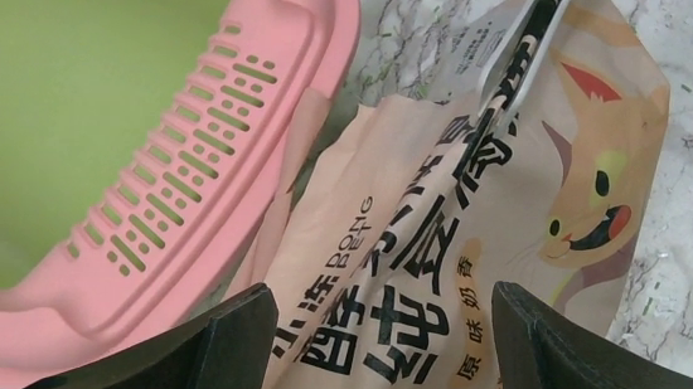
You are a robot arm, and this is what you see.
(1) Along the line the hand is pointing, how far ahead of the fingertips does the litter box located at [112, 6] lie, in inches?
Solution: about 10.4 inches
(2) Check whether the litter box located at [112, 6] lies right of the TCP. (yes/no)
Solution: no
